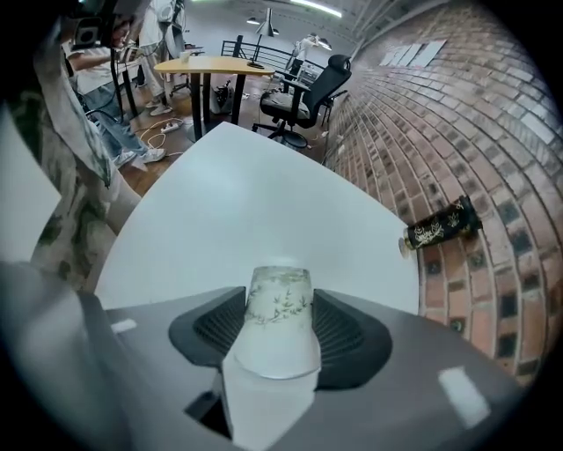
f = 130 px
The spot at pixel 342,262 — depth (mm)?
193mm.

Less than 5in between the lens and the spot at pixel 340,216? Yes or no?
No.

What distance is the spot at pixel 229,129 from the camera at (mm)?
222mm.

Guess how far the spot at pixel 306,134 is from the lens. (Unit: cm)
179.4cm.

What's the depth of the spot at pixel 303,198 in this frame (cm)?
21.4cm.

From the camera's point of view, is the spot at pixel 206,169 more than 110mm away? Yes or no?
Yes.

